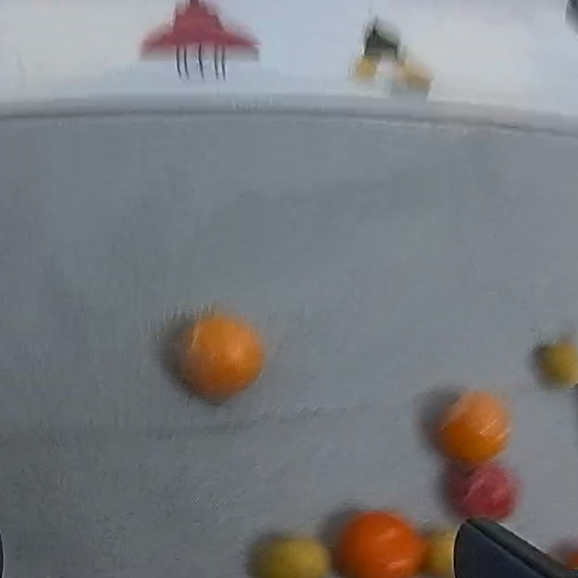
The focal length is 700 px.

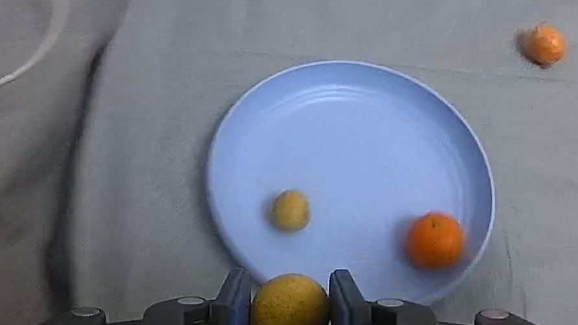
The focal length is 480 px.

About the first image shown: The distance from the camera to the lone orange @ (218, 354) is 0.310m.
